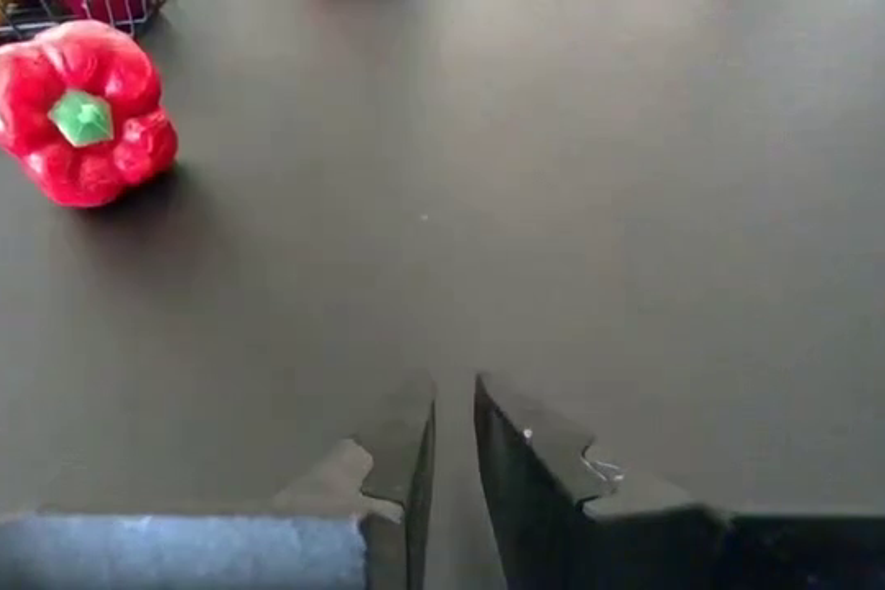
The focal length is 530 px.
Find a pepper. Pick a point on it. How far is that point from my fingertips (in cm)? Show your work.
Where the fingertips would meet: at (455, 393), depth ≈ 11.0 cm
Pepper: at (76, 112), depth ≈ 17.6 cm
Ahead = object depth - fingertip depth = 17.6 - 11.0 = 6.6 cm
Right of the fingertips ≈ -12.0 cm
Down from the fingertips ≈ -8.2 cm
Distance = √(ahead² + right² + down²) = √(6.6² + (-12.0)² + (-8.2)²) = 16.0 cm
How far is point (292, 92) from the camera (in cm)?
28.5
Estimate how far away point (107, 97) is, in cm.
18.3
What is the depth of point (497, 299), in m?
0.165
